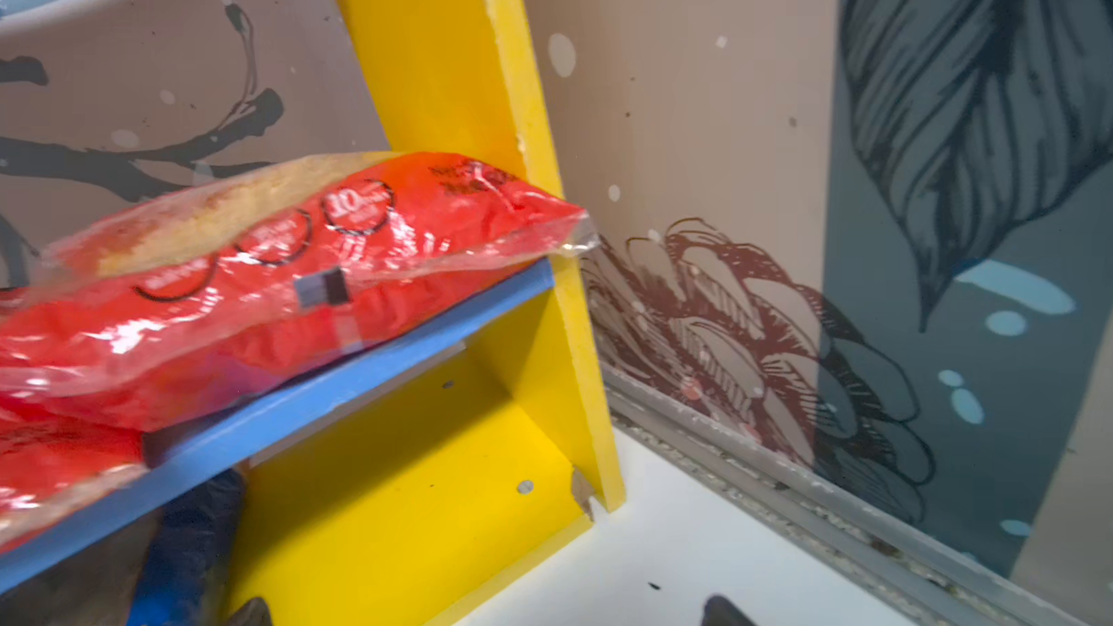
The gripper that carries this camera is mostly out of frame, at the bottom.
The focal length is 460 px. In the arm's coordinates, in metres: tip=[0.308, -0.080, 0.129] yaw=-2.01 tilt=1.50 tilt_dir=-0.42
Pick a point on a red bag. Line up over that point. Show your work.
Red bag: at (145, 348)
Going straight down, the gripper lands: below the picture
Error right in the picture: about -0.074 m
Error up in the picture: about 0.047 m
Picture right, in the arm's axes = (cos(yaw), sin(yaw)) = (cos(-2.01), sin(-2.01)) = (-0.425, -0.905)
Picture up, in the arm's axes = (-sin(yaw), cos(yaw)) = (0.905, -0.425)
Move = error right * picture right + error up * picture up = -0.074 * (-0.425, -0.905) + 0.047 * (0.905, -0.425) = (0.074, 0.047) m
Goal = tip + move = (0.308, -0.080) + (0.074, 0.047) = (0.382, -0.033) m
Length of the move = sqrt(0.074^2 + 0.047^2) = 0.088 m
Lined up to begin with (within 0.02 m)? 0.088 >= 0.02, so no
